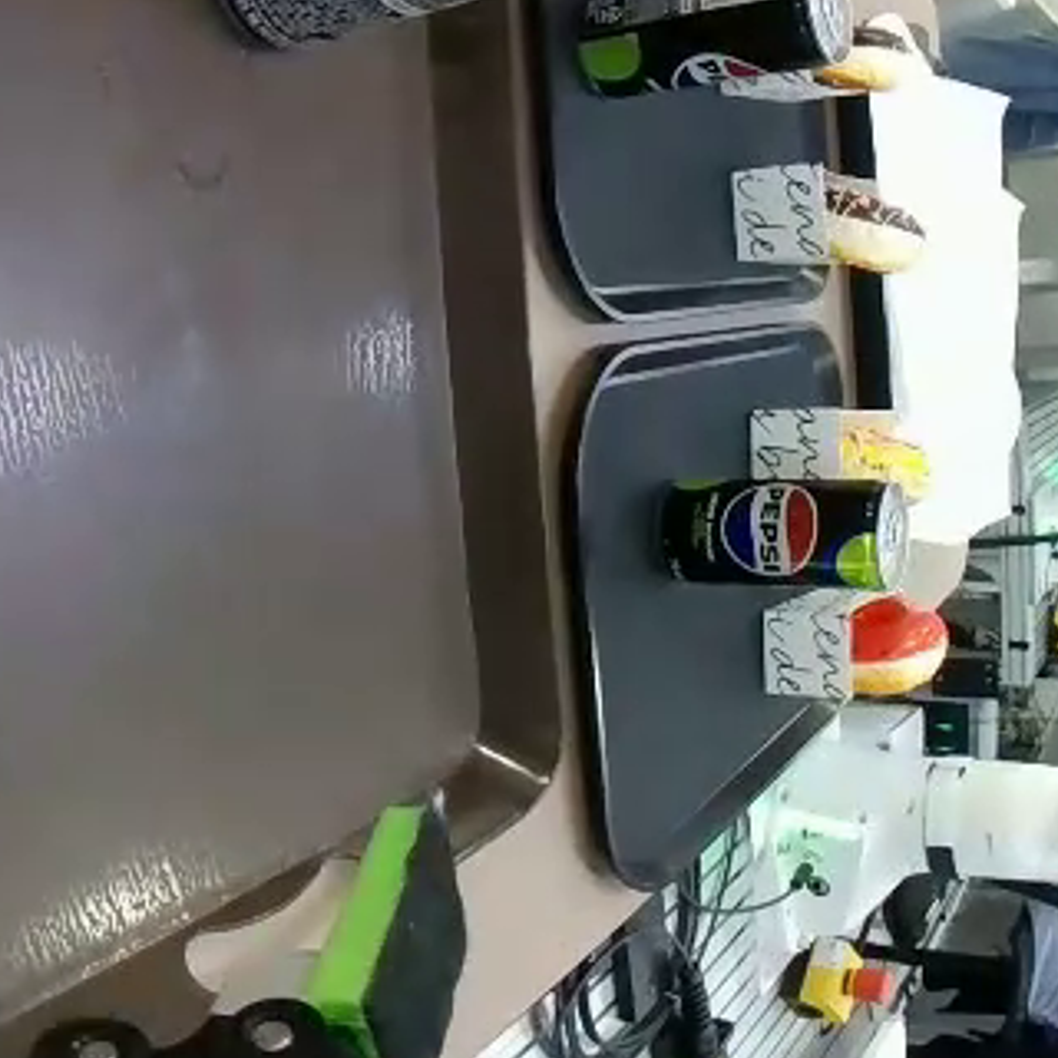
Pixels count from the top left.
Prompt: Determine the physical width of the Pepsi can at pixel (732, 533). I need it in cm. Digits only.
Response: 4.8

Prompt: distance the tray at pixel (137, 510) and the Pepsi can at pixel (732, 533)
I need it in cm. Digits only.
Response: 30.9

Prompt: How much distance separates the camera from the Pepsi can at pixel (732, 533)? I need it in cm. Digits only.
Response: 56.2

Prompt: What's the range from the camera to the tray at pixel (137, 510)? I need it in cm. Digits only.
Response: 30.6

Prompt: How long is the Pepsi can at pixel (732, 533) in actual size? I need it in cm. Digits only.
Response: 11.7

